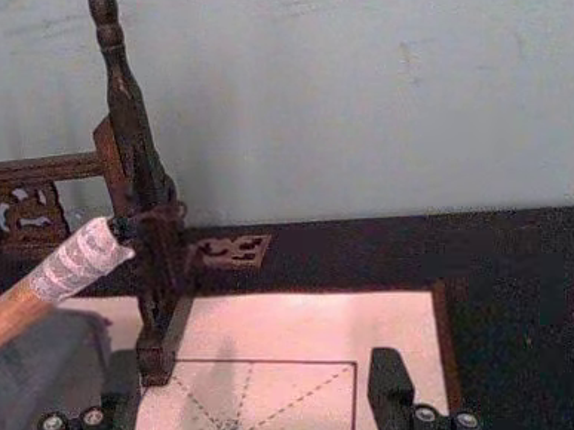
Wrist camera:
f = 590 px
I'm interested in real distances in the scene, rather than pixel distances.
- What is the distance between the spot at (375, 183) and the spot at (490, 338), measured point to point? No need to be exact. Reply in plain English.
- The spot at (375, 183) and the spot at (490, 338) sit about 6 inches from each other.
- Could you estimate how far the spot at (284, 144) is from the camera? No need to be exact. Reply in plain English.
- The distance between the lens and the spot at (284, 144) is 16 inches.
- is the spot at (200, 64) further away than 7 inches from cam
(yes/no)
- yes
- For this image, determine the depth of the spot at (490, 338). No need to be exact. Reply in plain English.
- In camera coordinates, the spot at (490, 338) has a depth of 12 inches.
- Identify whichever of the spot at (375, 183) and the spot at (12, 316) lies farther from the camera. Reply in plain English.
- Between the spot at (375, 183) and the spot at (12, 316), the one lying at greater depth is the spot at (375, 183).
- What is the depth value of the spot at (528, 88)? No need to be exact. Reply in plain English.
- The range from the camera to the spot at (528, 88) is 14 inches.
